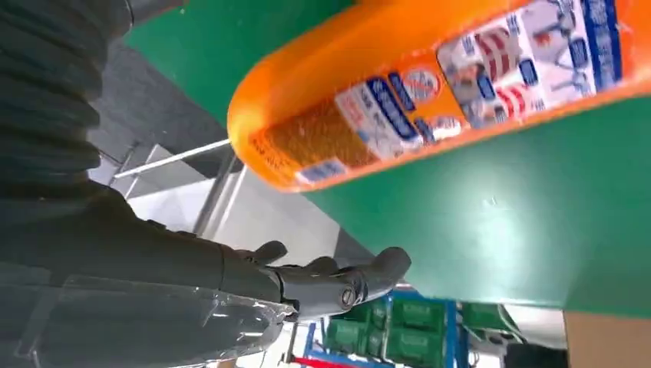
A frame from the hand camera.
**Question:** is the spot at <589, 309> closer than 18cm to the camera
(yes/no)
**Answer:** No

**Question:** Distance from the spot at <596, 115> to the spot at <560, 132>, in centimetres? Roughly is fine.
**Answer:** About 2cm

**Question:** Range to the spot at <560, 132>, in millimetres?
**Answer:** About 199mm

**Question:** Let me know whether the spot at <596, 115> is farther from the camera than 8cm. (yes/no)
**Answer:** Yes

